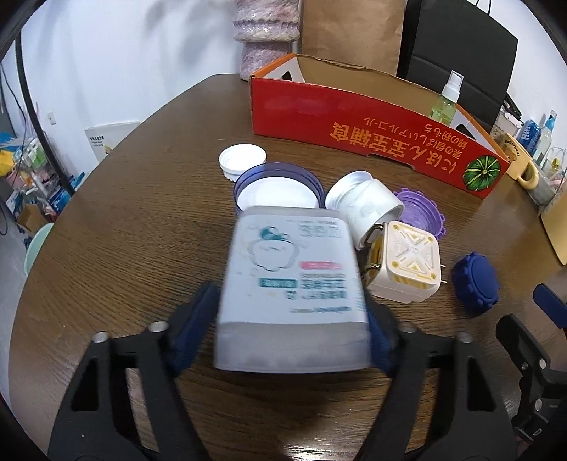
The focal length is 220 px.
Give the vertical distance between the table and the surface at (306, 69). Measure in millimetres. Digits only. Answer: 40
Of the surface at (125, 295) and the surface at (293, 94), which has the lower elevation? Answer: surface at (125, 295)
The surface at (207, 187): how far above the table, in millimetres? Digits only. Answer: 0
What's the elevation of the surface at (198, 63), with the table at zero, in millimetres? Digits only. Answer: 33
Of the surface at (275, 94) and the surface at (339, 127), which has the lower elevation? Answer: surface at (339, 127)
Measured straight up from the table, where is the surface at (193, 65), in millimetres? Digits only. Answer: 28
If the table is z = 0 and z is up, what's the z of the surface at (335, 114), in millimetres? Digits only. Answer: 44
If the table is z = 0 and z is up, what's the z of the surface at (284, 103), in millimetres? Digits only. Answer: 46
